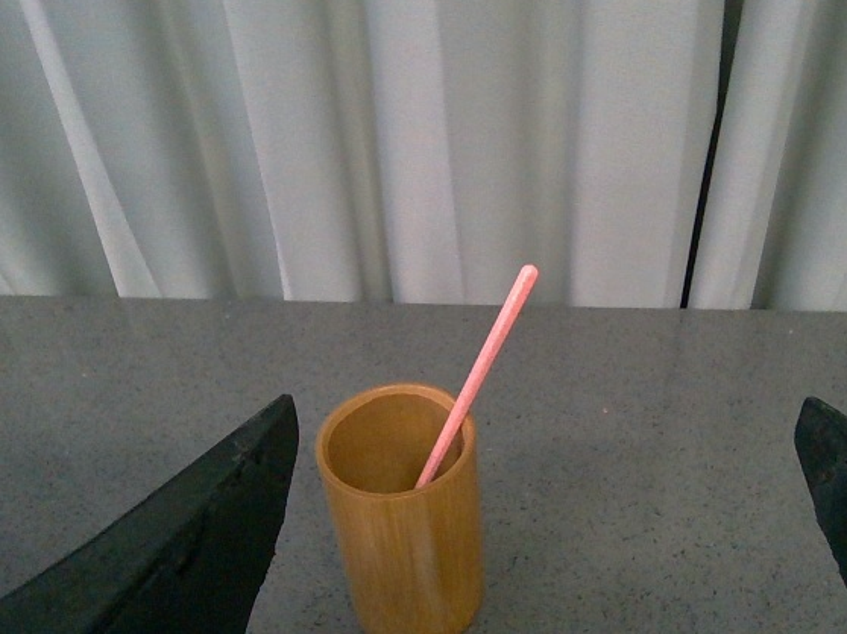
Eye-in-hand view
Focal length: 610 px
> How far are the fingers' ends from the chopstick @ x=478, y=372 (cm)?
Around 20.9 centimetres.
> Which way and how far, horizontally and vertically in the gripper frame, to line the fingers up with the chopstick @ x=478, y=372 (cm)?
Left: 1.2 centimetres, down: 12.6 centimetres.
